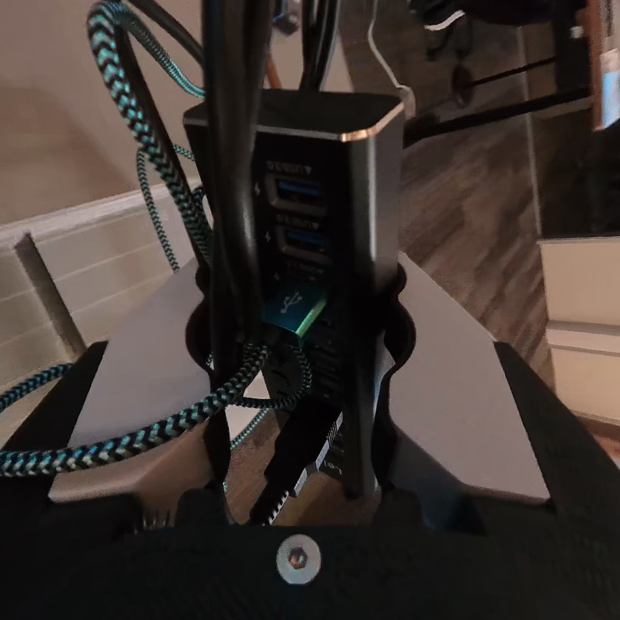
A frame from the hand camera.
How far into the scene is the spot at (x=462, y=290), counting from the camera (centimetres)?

That's 265.8 cm.

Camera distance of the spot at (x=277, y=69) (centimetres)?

Roughly 50.9 cm from the viewpoint.

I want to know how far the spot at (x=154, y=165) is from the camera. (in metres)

Depth: 0.085 m.

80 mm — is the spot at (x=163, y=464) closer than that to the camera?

Yes

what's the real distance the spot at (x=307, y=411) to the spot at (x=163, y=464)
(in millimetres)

About 72 mm.

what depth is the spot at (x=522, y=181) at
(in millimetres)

3328 mm.

